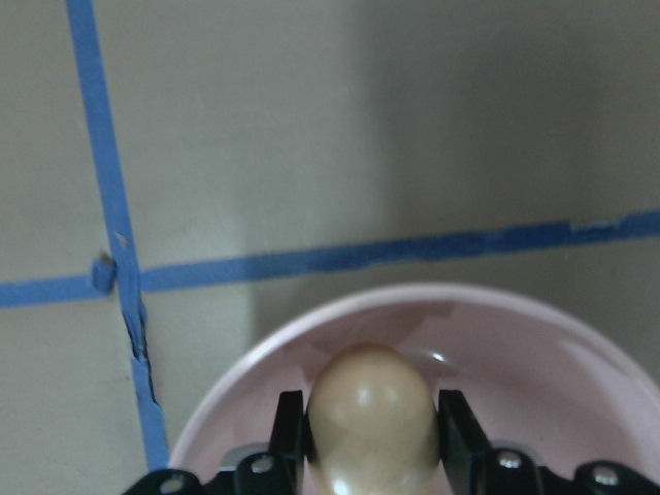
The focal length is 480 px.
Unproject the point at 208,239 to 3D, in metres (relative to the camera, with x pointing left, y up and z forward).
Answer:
(0.049, 0.003, 0.186)

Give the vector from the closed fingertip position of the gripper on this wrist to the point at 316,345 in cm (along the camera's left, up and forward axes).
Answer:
(1.9, 1.9, 2.8)

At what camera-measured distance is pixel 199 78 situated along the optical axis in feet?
0.590

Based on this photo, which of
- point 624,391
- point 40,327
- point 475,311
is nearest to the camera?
point 624,391

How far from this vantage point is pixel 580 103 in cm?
18.0

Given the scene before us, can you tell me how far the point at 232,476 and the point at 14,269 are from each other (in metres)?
0.134

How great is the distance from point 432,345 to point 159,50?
6.01 inches

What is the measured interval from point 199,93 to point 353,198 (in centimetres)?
7.1

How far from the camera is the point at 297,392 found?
0.153 meters

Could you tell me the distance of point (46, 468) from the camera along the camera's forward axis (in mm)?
197

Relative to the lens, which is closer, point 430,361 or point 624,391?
point 624,391

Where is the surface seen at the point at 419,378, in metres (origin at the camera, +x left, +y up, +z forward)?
(-0.026, -0.041, 0.149)

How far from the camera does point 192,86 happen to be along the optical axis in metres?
0.180

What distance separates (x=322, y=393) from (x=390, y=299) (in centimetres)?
4.4

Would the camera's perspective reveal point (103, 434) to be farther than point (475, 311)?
Yes

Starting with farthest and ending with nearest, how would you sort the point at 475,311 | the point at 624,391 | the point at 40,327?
1. the point at 40,327
2. the point at 475,311
3. the point at 624,391

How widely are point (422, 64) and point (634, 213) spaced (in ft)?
0.328

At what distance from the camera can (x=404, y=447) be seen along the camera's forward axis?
0.137m

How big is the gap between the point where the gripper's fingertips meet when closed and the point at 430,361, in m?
0.038

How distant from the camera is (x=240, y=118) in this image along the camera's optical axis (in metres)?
0.181

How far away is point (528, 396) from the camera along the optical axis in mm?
173

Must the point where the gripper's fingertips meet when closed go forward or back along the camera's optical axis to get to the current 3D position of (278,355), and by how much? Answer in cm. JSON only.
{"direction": "forward", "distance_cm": 2.3}

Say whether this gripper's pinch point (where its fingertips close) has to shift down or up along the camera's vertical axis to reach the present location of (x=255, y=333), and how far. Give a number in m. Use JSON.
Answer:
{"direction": "up", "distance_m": 0.024}

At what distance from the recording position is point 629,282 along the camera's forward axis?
0.611 feet

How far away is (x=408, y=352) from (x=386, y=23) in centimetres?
12.5

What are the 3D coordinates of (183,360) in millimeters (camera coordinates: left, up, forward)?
(61, -46, 191)

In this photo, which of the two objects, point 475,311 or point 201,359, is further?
point 201,359
